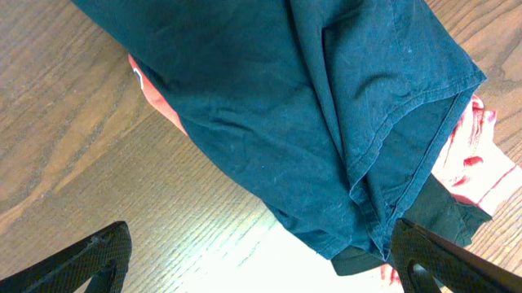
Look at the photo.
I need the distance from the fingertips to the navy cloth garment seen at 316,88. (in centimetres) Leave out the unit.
15.3
